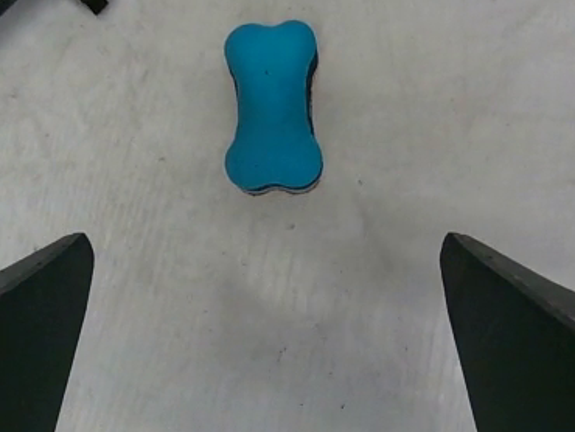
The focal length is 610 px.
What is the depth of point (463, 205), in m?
0.254
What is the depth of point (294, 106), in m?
0.254
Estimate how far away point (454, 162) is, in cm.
25.9
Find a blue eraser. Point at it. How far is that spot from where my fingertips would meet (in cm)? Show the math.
Where the fingertips would meet: at (263, 254), depth ≈ 14.9 cm
Blue eraser: at (275, 154), depth ≈ 24.8 cm
Forward = object depth − fingertip depth = 24.8 − 14.9 = 9.9 cm
Right of the fingertips ≈ 0.4 cm
Down from the fingertips ≈ -2.9 cm
Straight-line distance = √(forward² + right² + down²) = √(9.9² + 0.4² + (-2.9)²) = 10.3 cm
